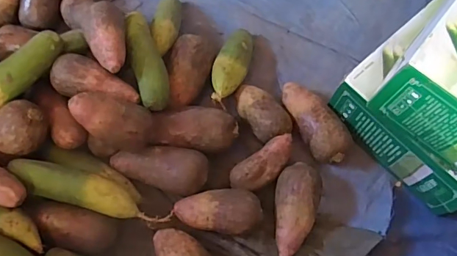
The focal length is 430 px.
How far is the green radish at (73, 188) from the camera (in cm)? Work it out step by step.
Endpoints: (7, 168), (136, 205)
Actual span: about 21.3 cm
Apparent span = sqrt((136 - 7)^2 + (205 - 168)^2) = 134 px
Depth = focal length * actual span / apparent span = 430 * 21.3 / 134 = 68.4 cm
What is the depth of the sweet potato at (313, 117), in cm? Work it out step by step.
Endpoints: (290, 82), (339, 162)
Actual span: about 17.3 cm
Apparent span = sqrt((339 - 290)^2 + (162 - 82)^2) = 94 px
Depth = focal length * actual span / apparent span = 430 * 17.3 / 94 = 79.1 cm
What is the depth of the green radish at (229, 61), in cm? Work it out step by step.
Endpoints: (248, 31), (214, 100)
Actual span: about 14.8 cm
Apparent span = sqrt((248 - 214)^2 + (100 - 31)^2) = 77 px
Depth = focal length * actual span / apparent span = 430 * 14.8 / 77 = 82.6 cm
